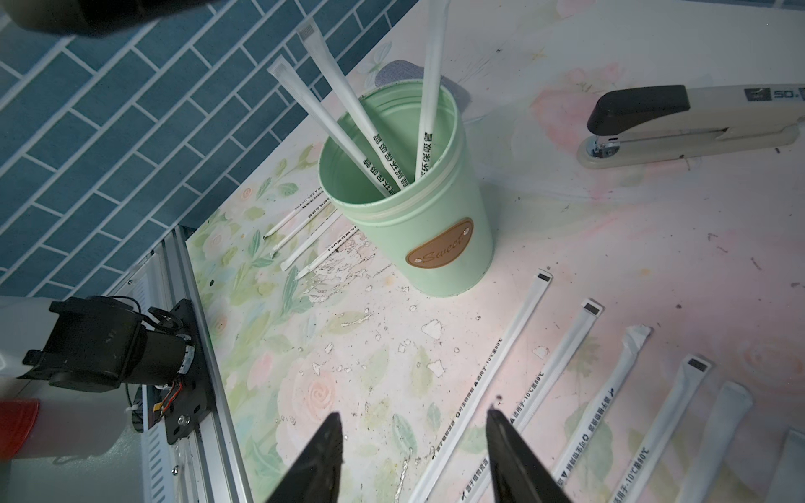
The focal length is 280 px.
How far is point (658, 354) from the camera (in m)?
0.21
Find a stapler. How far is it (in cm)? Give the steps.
Position in the image: (660, 123)
Opposite edges: (687, 89), (695, 156)
Apparent size = √((695 − 687)² + (156 − 89)²) = 67 px
Real size ≈ 5.8 cm
Depth = focal length × real size ÷ apparent size = 280 × 5.8 ÷ 67 = 24.2 cm
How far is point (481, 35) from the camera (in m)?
0.45
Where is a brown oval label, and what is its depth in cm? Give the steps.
Position in the image: (445, 247)
Opposite edges: (415, 266), (472, 231)
Apparent size = √((472 − 415)² + (266 − 231)²) = 67 px
Real size ≈ 5.5 cm
Depth = focal length × real size ÷ apparent size = 280 × 5.5 ÷ 67 = 23.0 cm
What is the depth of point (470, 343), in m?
0.27
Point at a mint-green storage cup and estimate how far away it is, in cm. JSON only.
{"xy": [426, 226], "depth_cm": 20.4}
